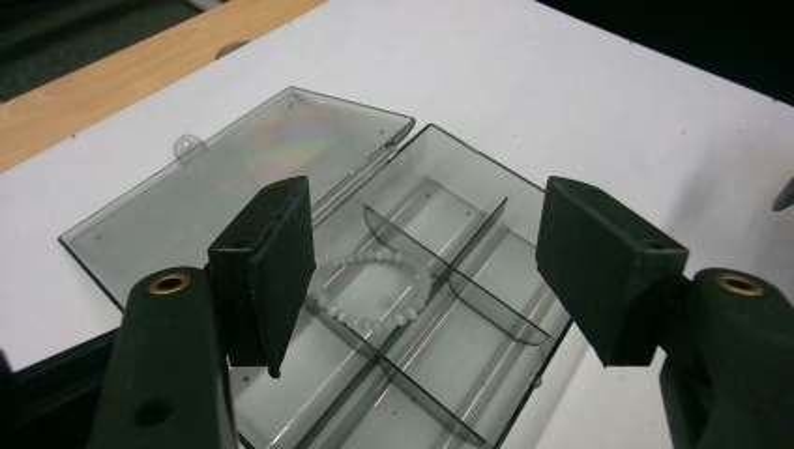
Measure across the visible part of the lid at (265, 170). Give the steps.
Physical size ≈ 22.2 cm
Edge pixels: (77, 258), (391, 112)
Size in pixels = sqrt((391 - 77)^2 + (258 - 112)^2) = 346 px
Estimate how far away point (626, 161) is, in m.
0.302
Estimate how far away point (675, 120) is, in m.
0.330
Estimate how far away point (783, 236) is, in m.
0.272
